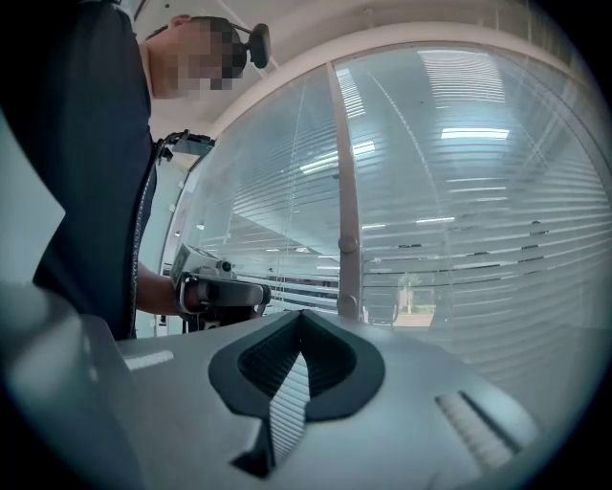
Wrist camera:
Q1. quick q: the point at (295, 175) under 0.8 m from the cam?
A: No B: Yes
A1. B

Q2. As seen in the photo, which lies farther from the camera: the point at (357, 165) or the point at (258, 233)?
A: the point at (357, 165) B: the point at (258, 233)
A2. B

Q3. What's the range from the camera to the point at (408, 166)?
A: 0.46 m B: 0.28 m C: 0.10 m D: 0.17 m
A3. B

Q4. At what distance from the camera does the point at (423, 274) appear?
A: 0.32 m B: 0.22 m
A4. B

